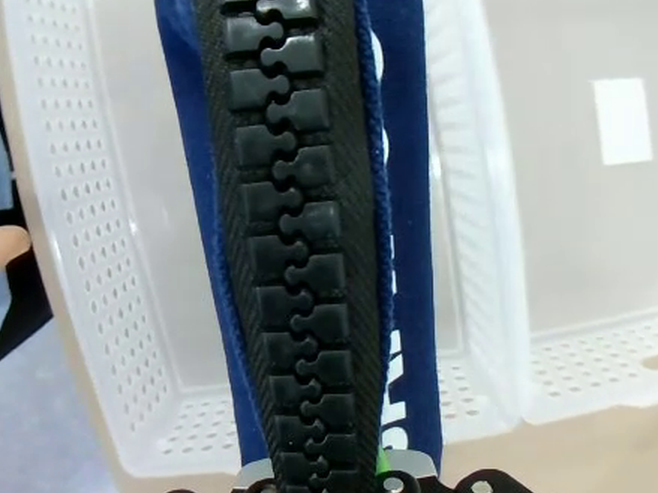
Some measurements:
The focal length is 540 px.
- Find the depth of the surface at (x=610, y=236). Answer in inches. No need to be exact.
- Around 12 in.
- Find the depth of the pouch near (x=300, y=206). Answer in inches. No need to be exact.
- Around 3 in.
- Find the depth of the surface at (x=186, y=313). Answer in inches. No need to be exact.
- Around 13 in.
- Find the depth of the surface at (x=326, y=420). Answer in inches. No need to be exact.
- Around 3 in.
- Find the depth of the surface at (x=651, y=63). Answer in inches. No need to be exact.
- Around 11 in.
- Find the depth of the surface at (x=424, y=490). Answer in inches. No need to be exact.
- Around 4 in.
